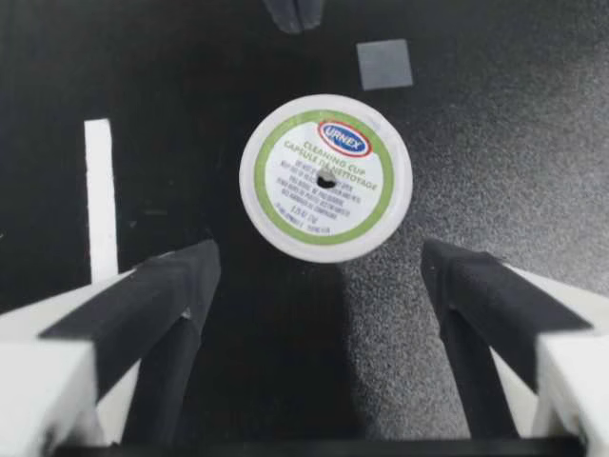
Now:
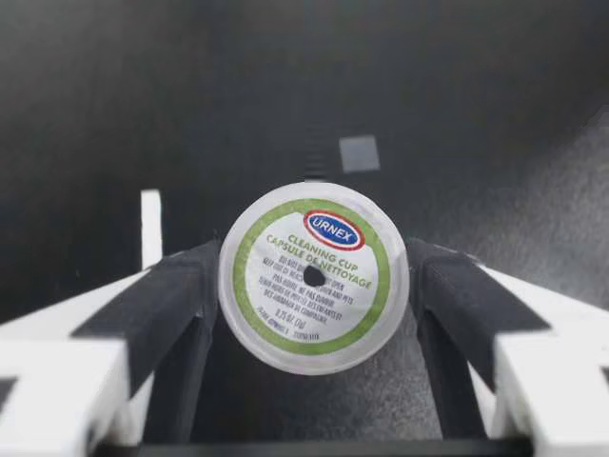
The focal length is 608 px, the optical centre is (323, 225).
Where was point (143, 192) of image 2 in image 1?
[87, 124]
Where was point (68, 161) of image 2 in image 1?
out of view
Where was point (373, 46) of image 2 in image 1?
out of view
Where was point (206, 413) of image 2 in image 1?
[183, 423]
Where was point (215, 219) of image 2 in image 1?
[187, 159]
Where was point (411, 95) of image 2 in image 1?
out of view
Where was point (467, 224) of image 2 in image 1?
[533, 163]
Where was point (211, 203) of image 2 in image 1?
[181, 136]
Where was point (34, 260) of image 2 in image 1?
out of view
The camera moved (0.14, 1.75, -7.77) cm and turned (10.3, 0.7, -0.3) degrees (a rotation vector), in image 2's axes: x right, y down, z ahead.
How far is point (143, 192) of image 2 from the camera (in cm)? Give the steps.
In image 1: (87, 124)
Lens distortion: small
Corrected for the turn = (87, 124) rotated by (-10.3, -0.7, 0.3) degrees = (82, 233)
Disparity in x = 82 - 143 = -61 px
Pixels from centre = 82 - 323 = -241 px
Depth = (focal length * move right - pixels from centre * move ahead) / disparity = (608 * 0.14 - (-241) * (-7.77)) / (-61) = (85.12 - 1872.57) / (-61) = -1787.45 / (-61) = 29.3 cm
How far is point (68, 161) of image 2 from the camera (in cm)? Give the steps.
In image 1: out of view, so can't triangulate
Depth by eye ≈ 29.3 cm
